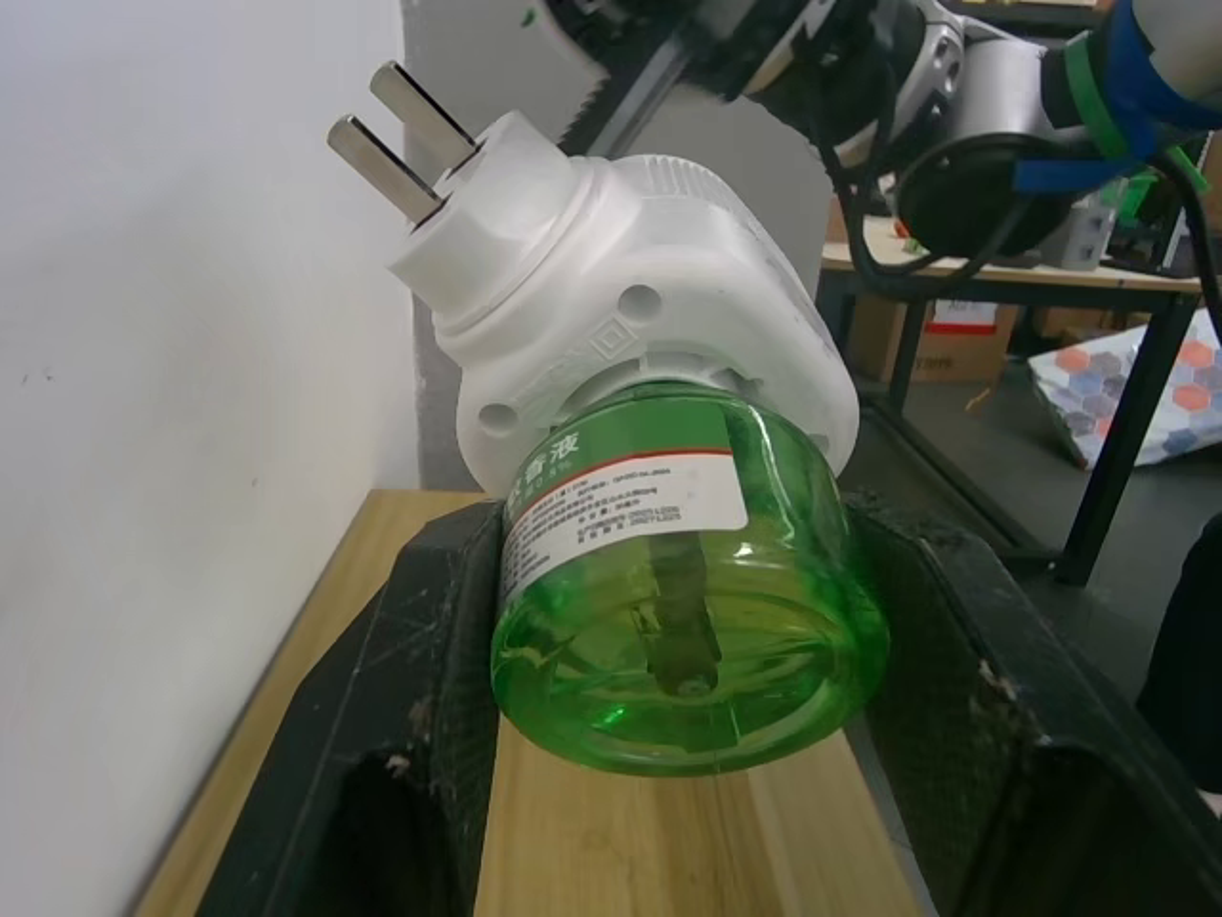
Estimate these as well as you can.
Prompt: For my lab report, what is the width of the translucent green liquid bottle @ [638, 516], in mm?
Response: Maybe 35 millimetres.

